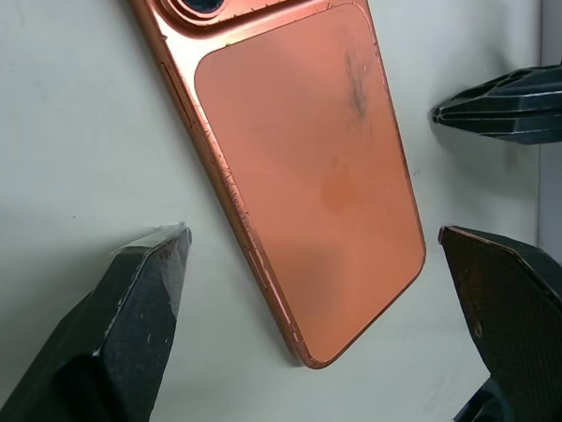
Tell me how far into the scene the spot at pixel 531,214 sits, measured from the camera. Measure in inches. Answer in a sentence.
In camera coordinates, the spot at pixel 531,214 has a depth of 9.4 in.
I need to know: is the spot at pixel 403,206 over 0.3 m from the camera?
No
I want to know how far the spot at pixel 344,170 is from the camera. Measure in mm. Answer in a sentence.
The spot at pixel 344,170 lies at roughly 131 mm from the camera.
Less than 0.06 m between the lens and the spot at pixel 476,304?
No
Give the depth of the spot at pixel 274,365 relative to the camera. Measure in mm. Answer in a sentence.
Measured from the camera, the spot at pixel 274,365 is 130 mm away.
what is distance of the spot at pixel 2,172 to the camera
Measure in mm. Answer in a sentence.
The estimated depth of the spot at pixel 2,172 from the camera is 81 mm.
